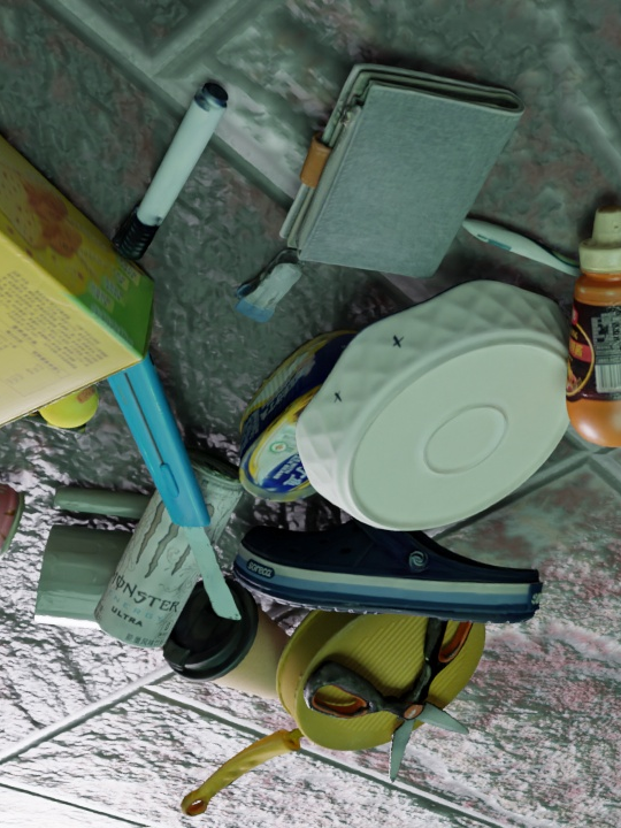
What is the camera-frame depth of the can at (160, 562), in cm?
78.6
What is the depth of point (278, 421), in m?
0.724
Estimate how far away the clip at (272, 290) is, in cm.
67.0
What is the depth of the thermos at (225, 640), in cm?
95.3
